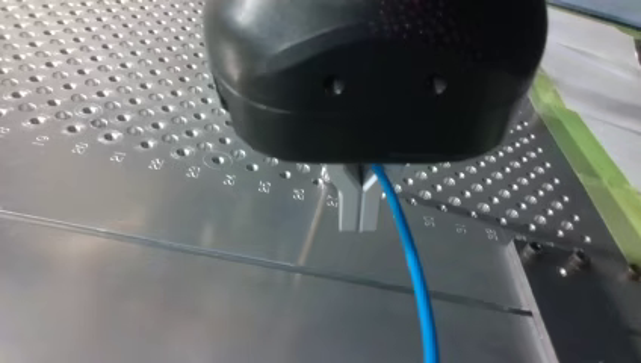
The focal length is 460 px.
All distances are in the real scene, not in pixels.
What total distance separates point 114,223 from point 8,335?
0.065 m

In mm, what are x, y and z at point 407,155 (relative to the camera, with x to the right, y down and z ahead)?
(17, -8, 94)

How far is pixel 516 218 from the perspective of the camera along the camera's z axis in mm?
298

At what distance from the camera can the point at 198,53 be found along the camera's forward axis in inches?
14.05

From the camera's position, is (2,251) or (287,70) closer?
(287,70)

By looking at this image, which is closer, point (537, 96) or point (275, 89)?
point (275, 89)

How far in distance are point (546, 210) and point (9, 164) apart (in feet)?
1.048

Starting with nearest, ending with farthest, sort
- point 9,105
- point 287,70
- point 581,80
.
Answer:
point 287,70 → point 9,105 → point 581,80

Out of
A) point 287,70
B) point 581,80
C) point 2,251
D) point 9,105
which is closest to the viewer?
point 287,70

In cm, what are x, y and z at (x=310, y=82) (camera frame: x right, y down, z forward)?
(-0.3, -2.0, 8.0)

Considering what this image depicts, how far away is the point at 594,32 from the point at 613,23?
0.386ft

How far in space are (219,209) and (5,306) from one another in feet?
0.327

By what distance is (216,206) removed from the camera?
24.1 cm

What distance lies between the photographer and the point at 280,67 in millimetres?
78

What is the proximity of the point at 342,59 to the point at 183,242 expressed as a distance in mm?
164

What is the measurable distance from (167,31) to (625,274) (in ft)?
1.218

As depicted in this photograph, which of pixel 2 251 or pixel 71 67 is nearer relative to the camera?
pixel 2 251

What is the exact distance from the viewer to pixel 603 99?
516 millimetres

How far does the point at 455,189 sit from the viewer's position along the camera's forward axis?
30.6cm

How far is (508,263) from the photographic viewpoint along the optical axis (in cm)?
26.3

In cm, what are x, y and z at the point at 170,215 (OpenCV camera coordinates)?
(-7.7, 1.0, 22.8)

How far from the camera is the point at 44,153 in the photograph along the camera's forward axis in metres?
0.239

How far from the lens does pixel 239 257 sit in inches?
8.64
